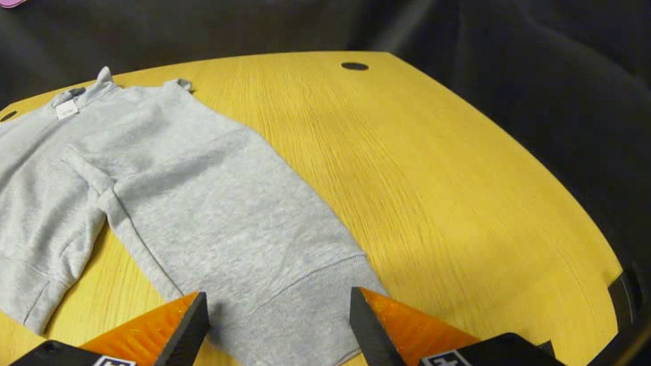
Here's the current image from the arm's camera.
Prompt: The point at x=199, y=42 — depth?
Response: around 57.0 cm

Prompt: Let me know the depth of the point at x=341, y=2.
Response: around 57.2 cm

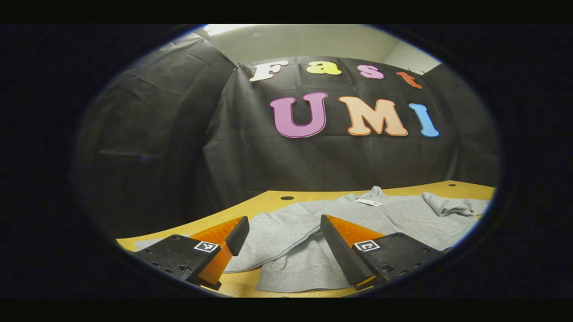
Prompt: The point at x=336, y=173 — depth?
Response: around 70.3 cm

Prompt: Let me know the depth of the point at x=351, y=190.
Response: around 69.5 cm

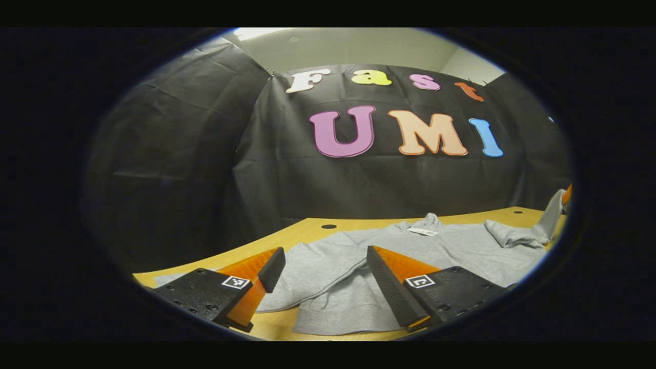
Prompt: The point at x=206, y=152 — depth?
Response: around 52.8 cm

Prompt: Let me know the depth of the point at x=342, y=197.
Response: around 71.7 cm

